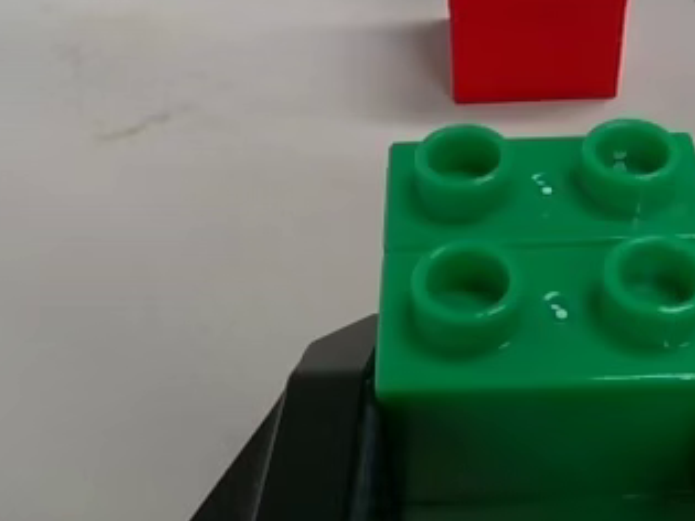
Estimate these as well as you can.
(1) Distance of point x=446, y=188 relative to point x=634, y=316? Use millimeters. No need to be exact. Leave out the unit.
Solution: 23
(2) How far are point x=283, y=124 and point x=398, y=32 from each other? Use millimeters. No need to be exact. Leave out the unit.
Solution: 34
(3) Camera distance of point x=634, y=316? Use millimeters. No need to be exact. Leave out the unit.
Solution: 69
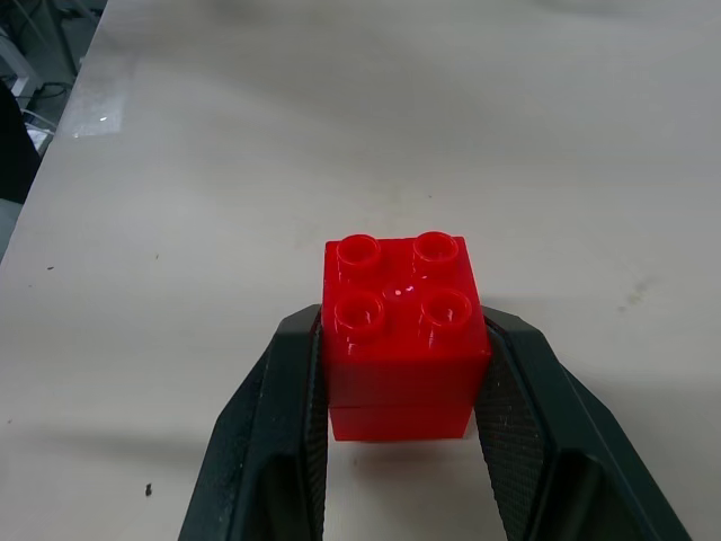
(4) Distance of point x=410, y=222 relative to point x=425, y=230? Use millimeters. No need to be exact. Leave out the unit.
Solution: 6
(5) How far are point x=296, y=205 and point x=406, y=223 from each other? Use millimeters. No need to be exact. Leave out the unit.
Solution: 37
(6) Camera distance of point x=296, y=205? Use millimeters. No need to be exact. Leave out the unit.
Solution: 148
